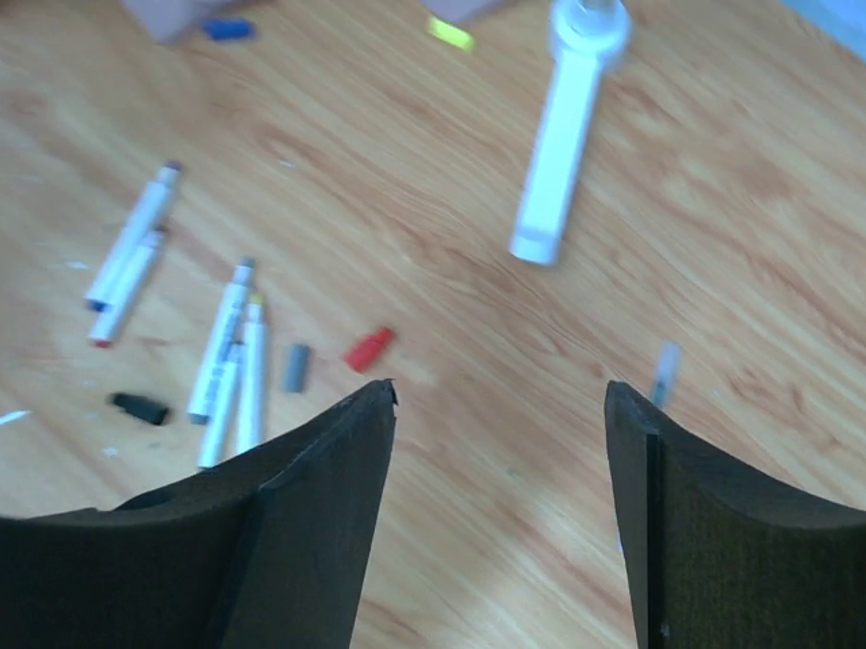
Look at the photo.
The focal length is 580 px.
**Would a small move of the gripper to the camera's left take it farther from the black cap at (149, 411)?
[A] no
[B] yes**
A

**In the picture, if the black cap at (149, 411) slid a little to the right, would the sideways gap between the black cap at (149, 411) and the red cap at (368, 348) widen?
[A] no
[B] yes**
A

